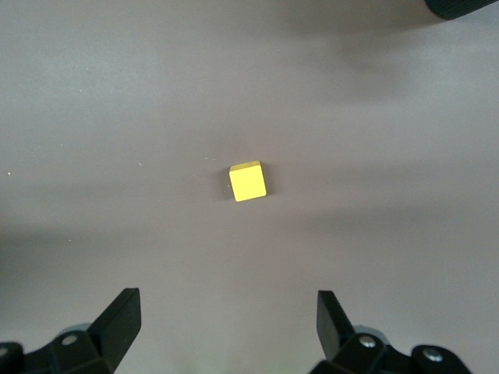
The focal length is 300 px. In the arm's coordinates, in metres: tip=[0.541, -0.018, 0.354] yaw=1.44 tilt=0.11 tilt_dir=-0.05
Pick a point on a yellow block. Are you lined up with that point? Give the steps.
Yellow block: at (246, 175)
Where the gripper would land: (240, 182)
Gap right in the picture ≈ 0.010 m
Gap up in the picture ≈ 0.011 m
Picture right, in the arm's axes = (cos(yaw), sin(yaw)) = (cos(1.44), sin(1.44)) = (0.130, 0.991)
Picture up, in the arm's axes = (-sin(yaw), cos(yaw)) = (-0.991, 0.130)
Move = gap right × picture right + gap up × picture up = 0.010 × (0.130, 0.991) + 0.011 × (-0.991, 0.130) = (-0.010, 0.011) m
Goal = tip + move = (0.541, -0.018) + (-0.010, 0.011) = (0.531, -0.007) m
Distance to move = √((-0.010)² + 0.011²) = 0.015 m
Lined up (within 0.02 m)? 0.015 < 0.02, so yes
